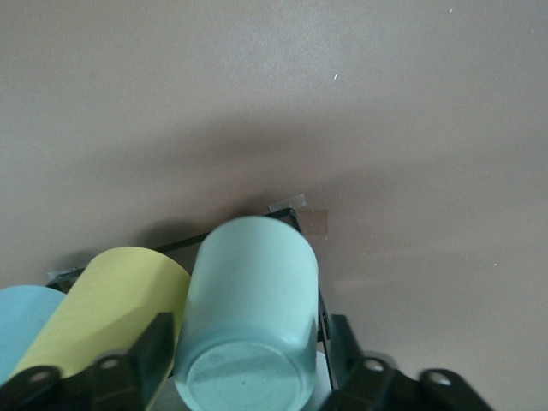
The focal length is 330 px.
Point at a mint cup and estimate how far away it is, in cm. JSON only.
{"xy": [253, 292], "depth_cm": 14.1}
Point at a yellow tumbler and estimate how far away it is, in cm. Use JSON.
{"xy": [112, 300], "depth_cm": 16.3}
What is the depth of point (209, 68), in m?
0.240
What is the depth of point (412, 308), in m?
0.310
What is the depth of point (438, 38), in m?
0.235
